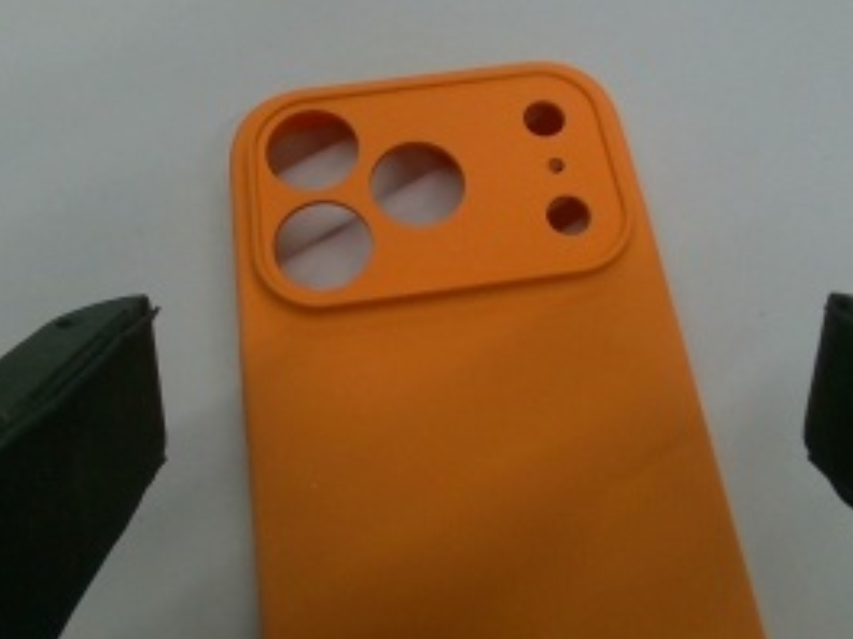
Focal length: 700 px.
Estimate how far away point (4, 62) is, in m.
0.153
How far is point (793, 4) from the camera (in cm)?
16.0
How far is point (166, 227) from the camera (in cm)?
14.0
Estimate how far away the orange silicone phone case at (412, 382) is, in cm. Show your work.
Actual size ~ 7.4 cm
Endpoints: (247, 395), (682, 361)
Apparent size = sqrt((682 - 247)**2 + (395 - 361)**2) = 436 px
Depth = focal length * actual size / apparent size = 700 * 7.4 / 436 = 11.9 cm
